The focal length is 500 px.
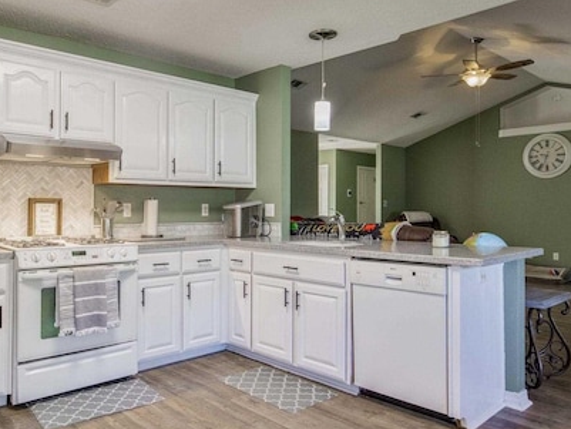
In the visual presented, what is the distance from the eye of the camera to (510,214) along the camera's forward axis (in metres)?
9.03

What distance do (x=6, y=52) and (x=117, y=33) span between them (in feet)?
2.59

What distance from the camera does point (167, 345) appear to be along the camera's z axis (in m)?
3.41

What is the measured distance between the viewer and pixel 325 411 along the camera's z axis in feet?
9.18

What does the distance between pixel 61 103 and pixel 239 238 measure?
1.71 m

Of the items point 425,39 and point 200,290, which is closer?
point 200,290

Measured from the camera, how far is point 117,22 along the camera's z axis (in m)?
3.25

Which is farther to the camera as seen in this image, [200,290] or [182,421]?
[200,290]

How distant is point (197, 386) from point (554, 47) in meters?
5.36

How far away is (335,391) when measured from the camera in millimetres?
3098

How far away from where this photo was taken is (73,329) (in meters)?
2.80

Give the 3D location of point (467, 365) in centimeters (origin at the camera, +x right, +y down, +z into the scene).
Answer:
(91, 76, 260)

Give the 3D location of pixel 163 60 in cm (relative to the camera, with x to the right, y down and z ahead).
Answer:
(-101, -126, 405)

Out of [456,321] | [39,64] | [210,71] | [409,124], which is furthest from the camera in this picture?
[409,124]

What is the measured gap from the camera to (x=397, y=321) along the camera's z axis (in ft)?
9.11

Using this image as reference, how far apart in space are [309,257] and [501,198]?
6968 mm

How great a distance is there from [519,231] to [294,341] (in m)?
6.88

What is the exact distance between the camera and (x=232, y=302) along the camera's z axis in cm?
376

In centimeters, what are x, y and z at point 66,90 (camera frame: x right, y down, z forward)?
(-145, -82, 319)

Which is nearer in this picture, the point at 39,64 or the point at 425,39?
the point at 39,64

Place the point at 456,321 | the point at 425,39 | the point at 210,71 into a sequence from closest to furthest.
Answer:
the point at 456,321 < the point at 210,71 < the point at 425,39

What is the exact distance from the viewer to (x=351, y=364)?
3011mm

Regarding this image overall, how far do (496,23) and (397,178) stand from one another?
5129mm
